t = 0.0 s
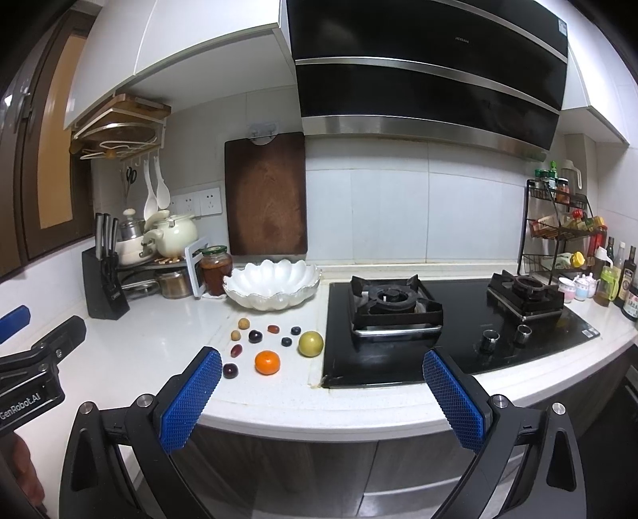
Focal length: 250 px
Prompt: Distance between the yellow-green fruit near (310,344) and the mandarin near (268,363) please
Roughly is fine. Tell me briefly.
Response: Around 9 cm.

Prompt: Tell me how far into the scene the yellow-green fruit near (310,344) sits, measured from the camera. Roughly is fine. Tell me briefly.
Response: It's 44 cm away.

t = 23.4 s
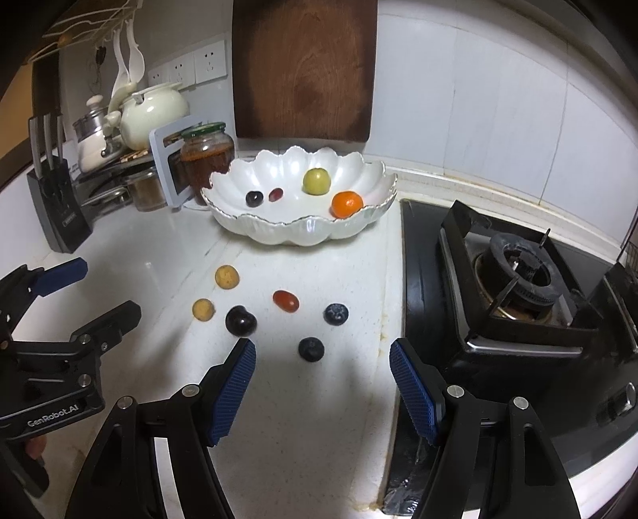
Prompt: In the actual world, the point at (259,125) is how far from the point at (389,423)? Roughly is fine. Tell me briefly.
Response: I'd say 50 cm.

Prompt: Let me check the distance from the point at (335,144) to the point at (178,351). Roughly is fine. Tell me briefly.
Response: ~43 cm

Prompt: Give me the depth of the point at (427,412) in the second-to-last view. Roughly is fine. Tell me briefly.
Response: 30 cm or so.

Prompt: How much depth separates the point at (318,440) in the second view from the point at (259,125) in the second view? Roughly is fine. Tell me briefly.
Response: Just about 25 cm.

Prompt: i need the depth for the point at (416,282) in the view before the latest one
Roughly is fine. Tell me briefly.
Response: That's 65 cm.

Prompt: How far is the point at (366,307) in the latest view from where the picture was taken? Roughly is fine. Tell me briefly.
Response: 24 cm, roughly.

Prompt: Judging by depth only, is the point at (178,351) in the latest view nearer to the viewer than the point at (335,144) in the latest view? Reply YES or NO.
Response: YES

